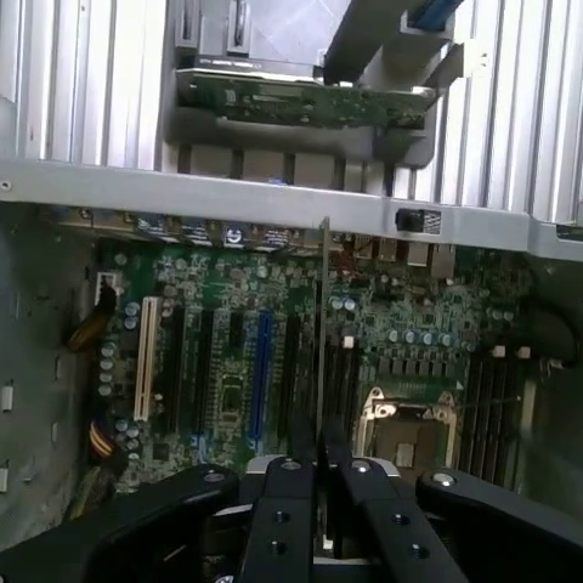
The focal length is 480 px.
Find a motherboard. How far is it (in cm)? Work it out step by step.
Pixel: (210, 349)
Edge pixels: (96, 366), (472, 357)
Apparent size = √((472 − 96)² + (366 − 357)²) = 376 px
Actual size ≈ 28.2 cm
Depth = focal length × actual size ÷ apparent size = 480 × 28.2 ÷ 376 = 36.0 cm
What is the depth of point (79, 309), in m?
0.318
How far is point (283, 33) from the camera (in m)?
0.353
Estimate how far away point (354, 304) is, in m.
0.349
